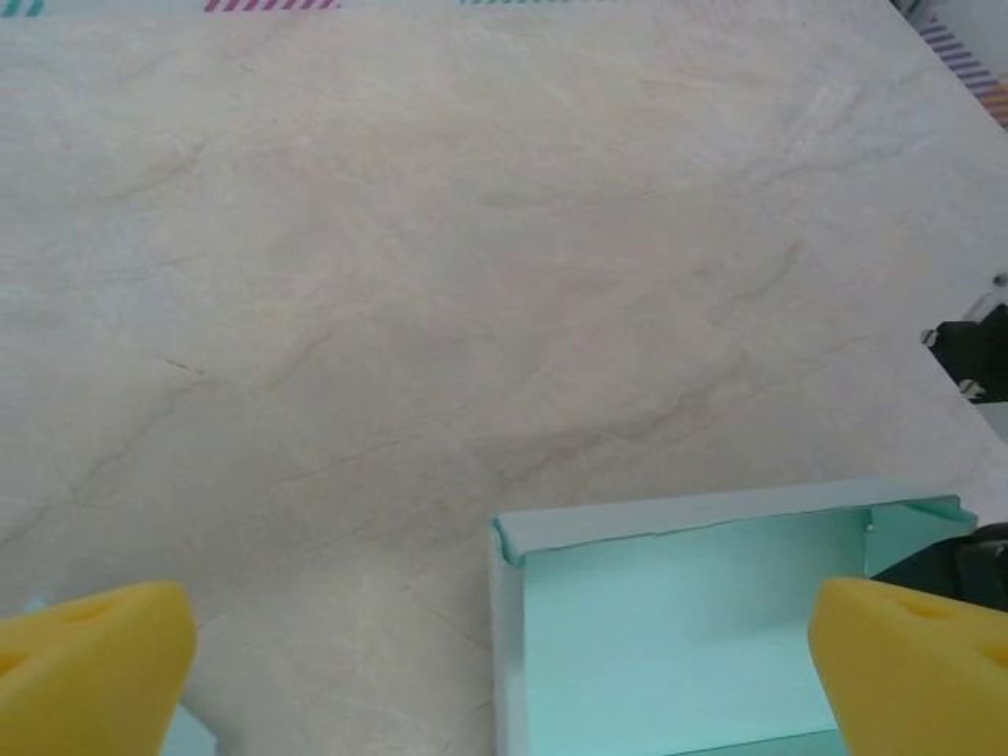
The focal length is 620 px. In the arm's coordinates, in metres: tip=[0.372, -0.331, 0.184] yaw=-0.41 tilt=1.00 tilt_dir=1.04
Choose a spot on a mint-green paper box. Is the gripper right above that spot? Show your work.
Mint-green paper box: at (701, 657)
Spot straight below the gripper: (418, 691)
Gap right in the picture ≈ 0.104 m
Gap up in the picture ≈ 0.011 m
Picture right, in the arm's axes = (cos(yaw), sin(yaw)) = (cos(-0.41), sin(-0.41)) = (0.917, -0.399)
Picture up, in the arm's axes = (-sin(yaw), cos(yaw)) = (0.399, 0.917)
Move = gap right × picture right + gap up × picture up = 0.104 × (0.917, -0.399) + 0.011 × (0.399, 0.917) = (0.100, -0.031) m
Goal = tip + move = (0.372, -0.331) + (0.100, -0.031) = (0.472, -0.362) m
Distance to move = √(0.100² + (-0.031)²) = 0.105 m
Lined up (within 0.02 m)? 0.105 ≥ 0.02, so no
